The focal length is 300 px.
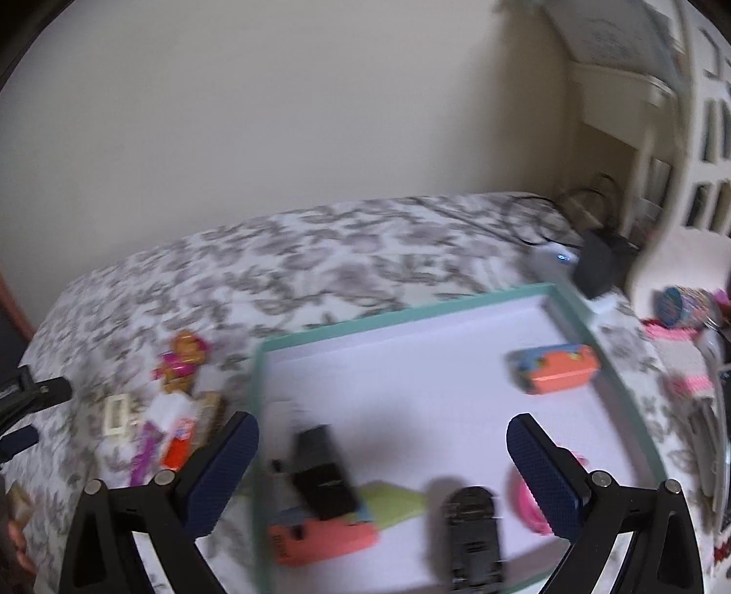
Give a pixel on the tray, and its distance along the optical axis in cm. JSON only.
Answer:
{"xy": [408, 317], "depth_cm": 26.3}

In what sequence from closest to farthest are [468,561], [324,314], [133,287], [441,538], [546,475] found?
[546,475] → [468,561] → [441,538] → [324,314] → [133,287]

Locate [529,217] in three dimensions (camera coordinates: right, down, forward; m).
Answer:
(0.260, -0.134, 0.417)

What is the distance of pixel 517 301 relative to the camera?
270 mm

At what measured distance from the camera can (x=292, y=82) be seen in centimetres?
39.2

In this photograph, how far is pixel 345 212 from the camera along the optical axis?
0.48 metres

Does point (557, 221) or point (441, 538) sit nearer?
point (441, 538)

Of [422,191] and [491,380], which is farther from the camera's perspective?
[422,191]

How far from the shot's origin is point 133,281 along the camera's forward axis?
46.2 cm

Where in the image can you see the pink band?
(528,507)

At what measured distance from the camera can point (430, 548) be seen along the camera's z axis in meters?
0.14

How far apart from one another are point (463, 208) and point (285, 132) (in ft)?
1.07

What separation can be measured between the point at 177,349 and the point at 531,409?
335mm

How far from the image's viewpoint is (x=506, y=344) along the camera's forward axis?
251mm

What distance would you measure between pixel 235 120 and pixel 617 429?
2.179 feet

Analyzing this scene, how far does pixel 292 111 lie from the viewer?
1.397 feet

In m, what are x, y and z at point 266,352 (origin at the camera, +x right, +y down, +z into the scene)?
(-0.091, 0.050, 0.260)

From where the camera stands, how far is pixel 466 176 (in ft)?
1.65

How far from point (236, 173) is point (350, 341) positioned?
1.371 ft
